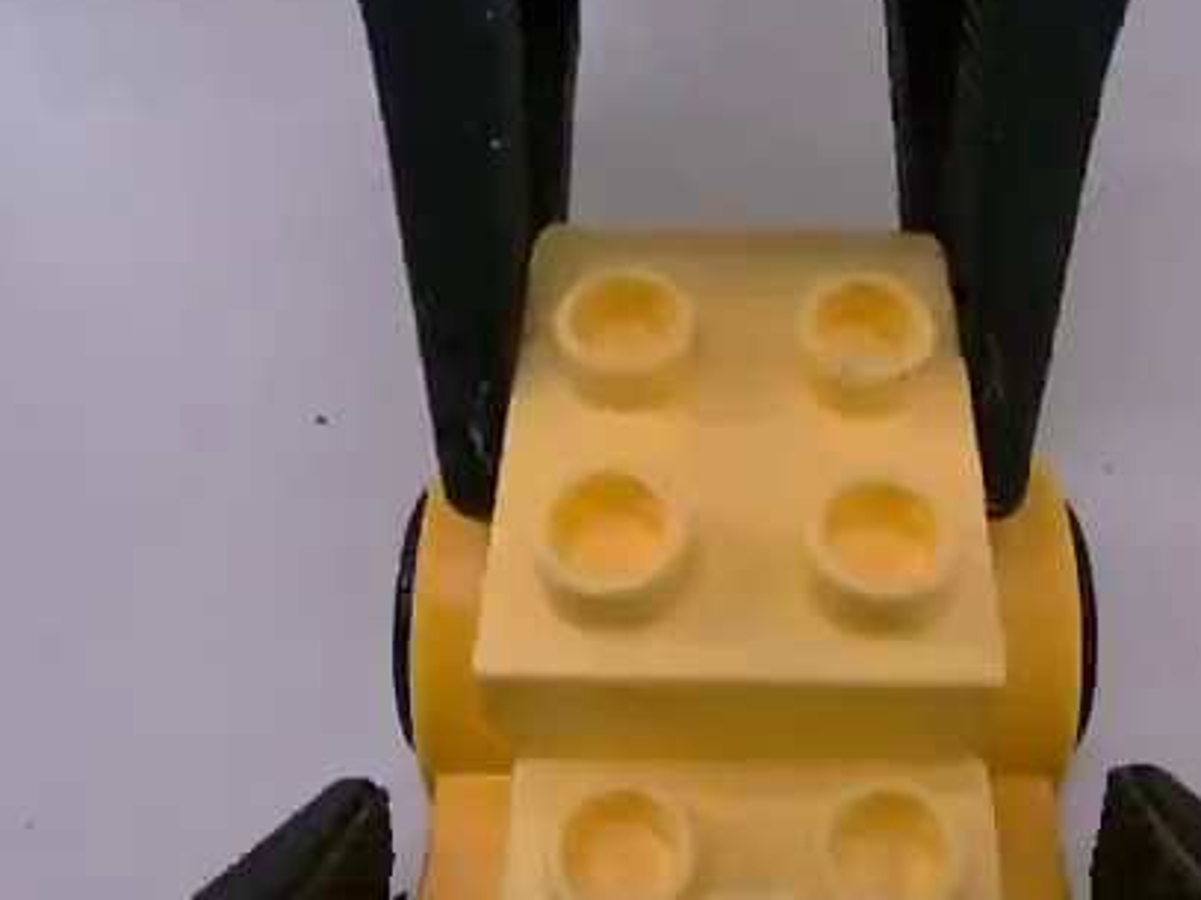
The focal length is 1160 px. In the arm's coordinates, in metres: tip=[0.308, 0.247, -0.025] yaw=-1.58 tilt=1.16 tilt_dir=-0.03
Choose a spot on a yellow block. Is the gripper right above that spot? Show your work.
Yellow block: pixel (742, 450)
Where the gripper would land: (758, 842)
Error right in the image: about -0.002 m
Error up in the image: about 0.015 m
Image right, in the arm's axes = (cos(yaw), sin(yaw)) = (cos(-1.58), sin(-1.58)) = (-0.009, -1.000)
Image up, in the arm's axes = (-sin(yaw), cos(yaw)) = (1.000, -0.009)
Move = error right * image right + error up * image up = -0.002 * (-0.009, -1.000) + 0.015 * (1.000, -0.009) = (0.015, 0.002) m
Goal = tip + move = (0.308, 0.247) + (0.015, 0.002) = (0.323, 0.249) m
Length of the move = sqrt(0.015^2 + 0.002^2) = 0.015 m
Lined up (within 0.02 m)? 0.015 < 0.02, so yes
